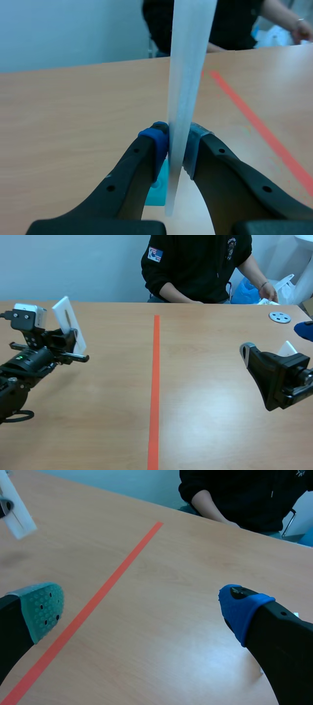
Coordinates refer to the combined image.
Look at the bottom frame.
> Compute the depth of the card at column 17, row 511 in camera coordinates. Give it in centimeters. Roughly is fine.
35
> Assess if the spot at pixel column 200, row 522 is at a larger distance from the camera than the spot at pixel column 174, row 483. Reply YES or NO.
NO
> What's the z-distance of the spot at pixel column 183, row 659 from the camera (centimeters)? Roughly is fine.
33
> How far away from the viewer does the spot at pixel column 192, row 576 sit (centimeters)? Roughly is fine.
45
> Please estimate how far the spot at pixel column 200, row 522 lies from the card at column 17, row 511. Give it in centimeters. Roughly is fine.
46
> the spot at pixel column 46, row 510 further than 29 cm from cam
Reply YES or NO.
YES
